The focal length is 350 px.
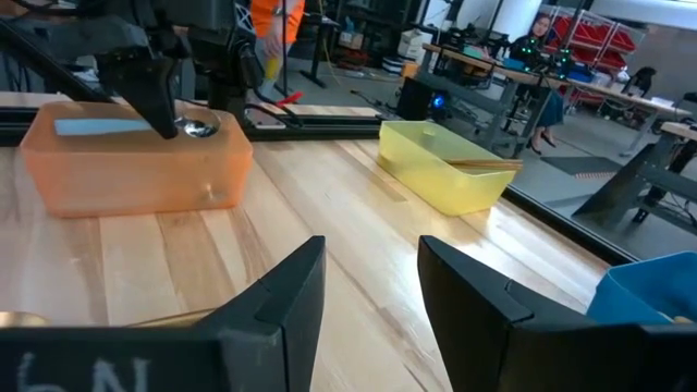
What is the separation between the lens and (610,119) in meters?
5.097

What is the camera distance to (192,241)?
1.060 ft

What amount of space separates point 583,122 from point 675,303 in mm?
5930

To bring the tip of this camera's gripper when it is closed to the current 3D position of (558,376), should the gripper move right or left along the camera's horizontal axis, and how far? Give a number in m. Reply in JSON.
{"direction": "right", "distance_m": 0.020}

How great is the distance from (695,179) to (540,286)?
304.9cm

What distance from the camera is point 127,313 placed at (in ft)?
0.800

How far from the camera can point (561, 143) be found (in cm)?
443.1

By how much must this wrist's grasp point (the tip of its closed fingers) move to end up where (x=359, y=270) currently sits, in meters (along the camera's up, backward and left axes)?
(-0.056, -0.229, -0.002)

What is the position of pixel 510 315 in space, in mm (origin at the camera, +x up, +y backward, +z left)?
(-22, -63, -30)

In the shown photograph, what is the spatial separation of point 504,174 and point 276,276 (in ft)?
1.549

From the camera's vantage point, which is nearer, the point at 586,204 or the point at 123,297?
the point at 123,297

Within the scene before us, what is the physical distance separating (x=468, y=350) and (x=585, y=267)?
45.3cm

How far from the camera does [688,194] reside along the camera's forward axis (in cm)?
223.4

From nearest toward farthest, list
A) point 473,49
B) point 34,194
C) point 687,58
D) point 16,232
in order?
point 16,232 < point 34,194 < point 473,49 < point 687,58

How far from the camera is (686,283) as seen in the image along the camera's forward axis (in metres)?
0.383

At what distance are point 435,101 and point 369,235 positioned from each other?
344.2 centimetres

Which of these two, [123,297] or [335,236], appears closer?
[123,297]

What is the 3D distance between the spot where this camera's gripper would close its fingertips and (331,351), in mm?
176

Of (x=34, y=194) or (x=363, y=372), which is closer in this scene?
(x=363, y=372)

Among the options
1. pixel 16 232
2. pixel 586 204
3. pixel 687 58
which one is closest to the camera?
pixel 16 232

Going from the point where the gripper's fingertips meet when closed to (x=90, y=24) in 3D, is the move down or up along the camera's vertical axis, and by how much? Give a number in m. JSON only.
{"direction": "up", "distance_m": 0.132}

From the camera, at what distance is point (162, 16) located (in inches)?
12.47

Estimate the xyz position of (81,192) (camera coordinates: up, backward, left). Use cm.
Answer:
(0.0, -30.2, 22.9)

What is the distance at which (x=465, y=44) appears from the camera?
369.6 centimetres

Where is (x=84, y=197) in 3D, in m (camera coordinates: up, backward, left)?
(-0.005, -0.306, 0.229)

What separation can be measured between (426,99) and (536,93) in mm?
1018

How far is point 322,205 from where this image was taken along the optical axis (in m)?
0.428
